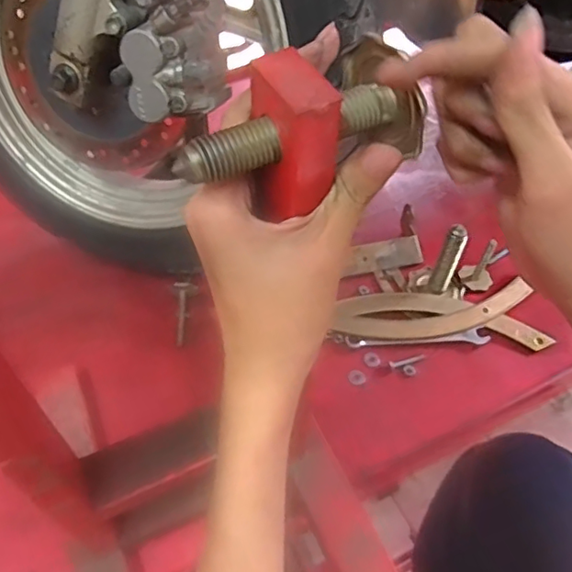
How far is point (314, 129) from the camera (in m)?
0.21
